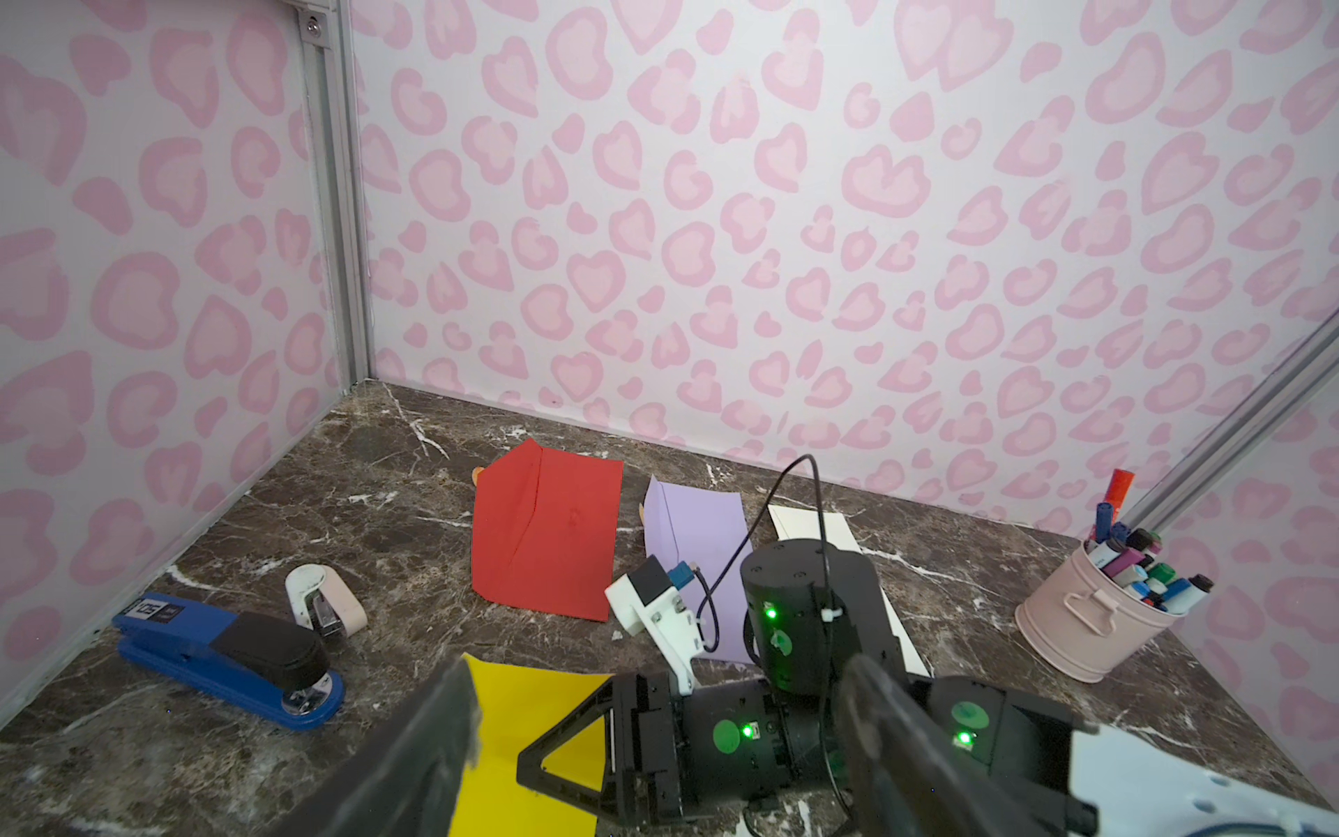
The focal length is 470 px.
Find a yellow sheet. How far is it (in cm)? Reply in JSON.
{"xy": [527, 699], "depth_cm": 36.3}
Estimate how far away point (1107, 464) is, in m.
0.699
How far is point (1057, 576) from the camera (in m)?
0.526
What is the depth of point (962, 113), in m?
0.494
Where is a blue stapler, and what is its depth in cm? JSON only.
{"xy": [248, 658], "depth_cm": 29.0}
